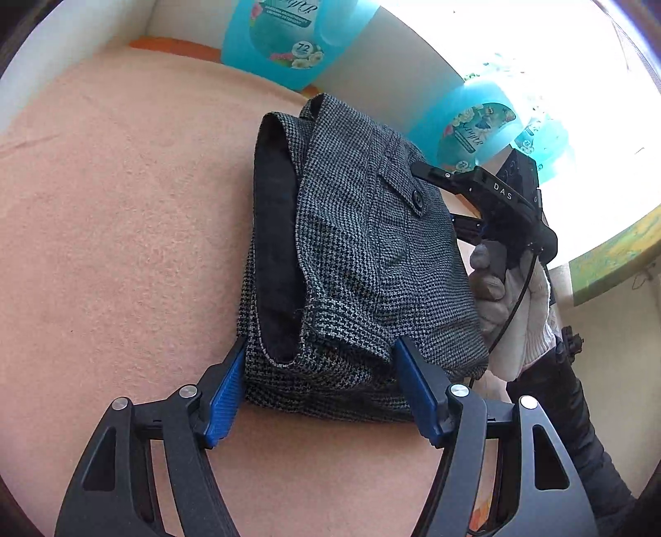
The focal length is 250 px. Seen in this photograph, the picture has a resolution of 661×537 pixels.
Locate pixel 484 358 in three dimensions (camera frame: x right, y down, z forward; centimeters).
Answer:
(12.8, 6.7, 16.6)

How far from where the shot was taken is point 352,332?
0.103m

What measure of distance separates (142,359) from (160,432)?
0.047 m

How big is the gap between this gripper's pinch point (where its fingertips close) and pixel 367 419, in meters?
0.063

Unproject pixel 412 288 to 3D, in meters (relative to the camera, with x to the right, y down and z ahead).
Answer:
(0.051, 0.008, 0.143)

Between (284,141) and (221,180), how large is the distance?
0.167 ft

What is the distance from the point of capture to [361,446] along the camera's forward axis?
0.439 ft

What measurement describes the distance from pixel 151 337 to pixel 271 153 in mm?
130

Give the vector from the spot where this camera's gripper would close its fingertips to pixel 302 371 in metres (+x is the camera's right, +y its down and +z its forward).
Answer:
(-0.009, 0.003, -0.037)

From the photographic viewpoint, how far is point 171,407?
2.45 inches

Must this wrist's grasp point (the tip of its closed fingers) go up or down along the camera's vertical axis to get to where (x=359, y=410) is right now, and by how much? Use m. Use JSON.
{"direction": "down", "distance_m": 0.045}

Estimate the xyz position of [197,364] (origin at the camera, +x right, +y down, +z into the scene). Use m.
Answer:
(-0.061, 0.043, 0.106)

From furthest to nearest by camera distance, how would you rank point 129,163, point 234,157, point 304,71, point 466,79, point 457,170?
point 457,170, point 466,79, point 304,71, point 234,157, point 129,163

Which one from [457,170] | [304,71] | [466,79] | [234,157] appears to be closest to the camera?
[234,157]

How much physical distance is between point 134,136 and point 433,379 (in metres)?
0.232

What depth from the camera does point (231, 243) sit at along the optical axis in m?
0.143

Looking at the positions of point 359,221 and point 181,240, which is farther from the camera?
point 359,221

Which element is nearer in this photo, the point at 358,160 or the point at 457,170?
the point at 358,160

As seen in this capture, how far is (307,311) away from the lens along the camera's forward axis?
0.336ft

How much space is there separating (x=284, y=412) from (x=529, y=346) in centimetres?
25.0

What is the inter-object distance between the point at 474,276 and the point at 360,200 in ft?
0.531

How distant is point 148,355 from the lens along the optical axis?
0.093 metres

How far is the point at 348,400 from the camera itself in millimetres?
128

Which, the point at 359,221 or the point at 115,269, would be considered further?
the point at 359,221

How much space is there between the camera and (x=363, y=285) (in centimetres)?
11.9

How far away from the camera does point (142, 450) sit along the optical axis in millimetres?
51

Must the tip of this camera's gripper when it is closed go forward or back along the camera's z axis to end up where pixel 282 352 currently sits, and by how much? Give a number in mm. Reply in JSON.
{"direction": "back", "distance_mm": 30}
